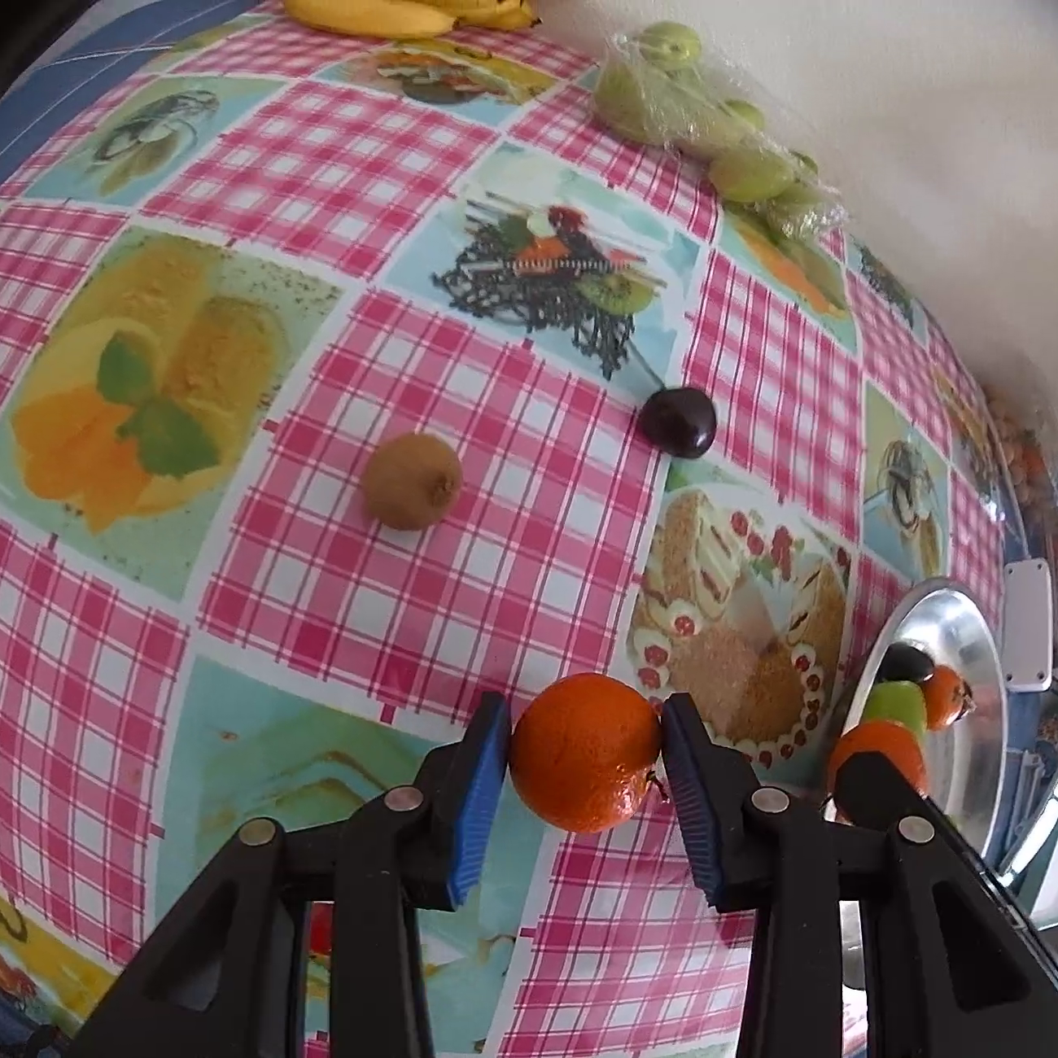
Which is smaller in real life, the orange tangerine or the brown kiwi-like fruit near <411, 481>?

the brown kiwi-like fruit

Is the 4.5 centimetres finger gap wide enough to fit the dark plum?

yes

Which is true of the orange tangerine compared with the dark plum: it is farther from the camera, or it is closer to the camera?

closer

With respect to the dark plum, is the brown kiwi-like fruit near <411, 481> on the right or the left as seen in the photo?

left

